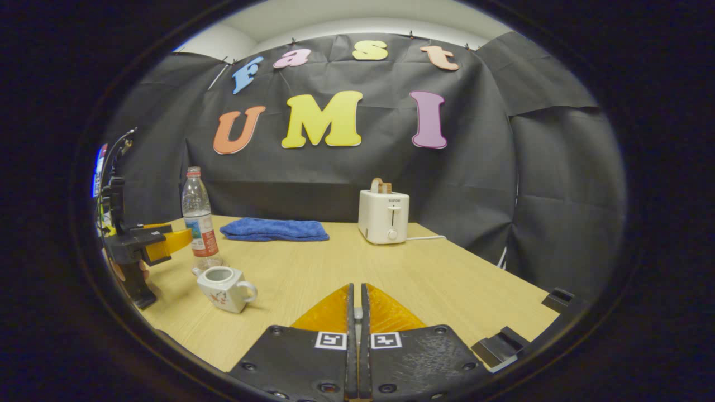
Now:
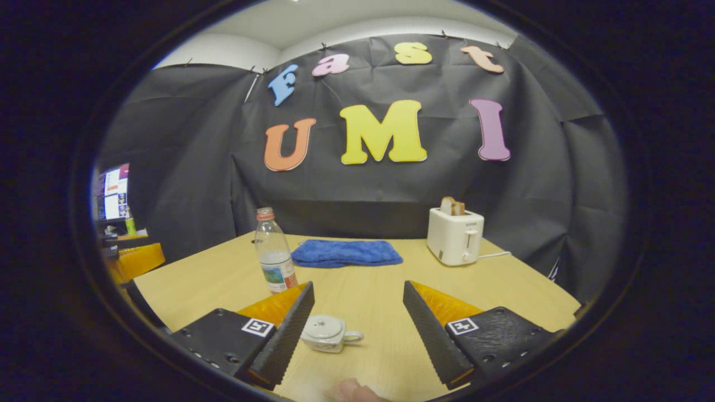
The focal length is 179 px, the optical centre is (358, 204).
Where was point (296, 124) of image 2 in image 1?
[247, 111]
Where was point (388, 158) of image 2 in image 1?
[324, 142]
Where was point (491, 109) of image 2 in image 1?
[431, 101]
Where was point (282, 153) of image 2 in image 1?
[230, 138]
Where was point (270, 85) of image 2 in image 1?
[234, 74]
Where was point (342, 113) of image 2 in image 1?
[289, 101]
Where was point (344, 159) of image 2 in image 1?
[284, 143]
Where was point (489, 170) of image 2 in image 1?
[424, 157]
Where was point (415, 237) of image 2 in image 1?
[348, 221]
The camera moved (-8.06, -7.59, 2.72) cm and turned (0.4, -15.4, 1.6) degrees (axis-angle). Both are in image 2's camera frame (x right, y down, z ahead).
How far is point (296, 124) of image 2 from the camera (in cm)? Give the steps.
In image 1: (247, 111)
Lens distortion: too large to triangulate
Estimated depth ≈ 82.3 cm
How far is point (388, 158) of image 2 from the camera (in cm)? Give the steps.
In image 1: (324, 142)
Lens distortion: too large to triangulate
Estimated depth ≈ 70.2 cm
